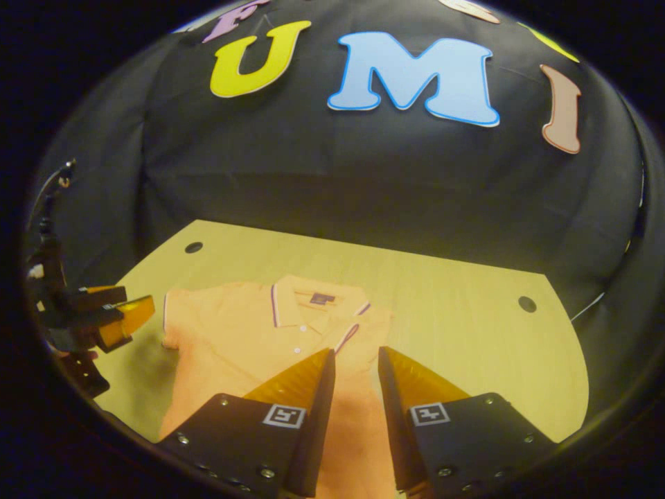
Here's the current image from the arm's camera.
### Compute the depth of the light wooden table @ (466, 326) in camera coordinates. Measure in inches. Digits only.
13.1

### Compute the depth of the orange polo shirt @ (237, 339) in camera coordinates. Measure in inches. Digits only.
12.1

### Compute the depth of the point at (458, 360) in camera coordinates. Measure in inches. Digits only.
10.7

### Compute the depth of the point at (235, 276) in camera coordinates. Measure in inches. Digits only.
18.1

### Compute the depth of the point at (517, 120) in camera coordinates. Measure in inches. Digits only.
10.9

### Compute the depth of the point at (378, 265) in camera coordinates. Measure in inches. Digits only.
19.9

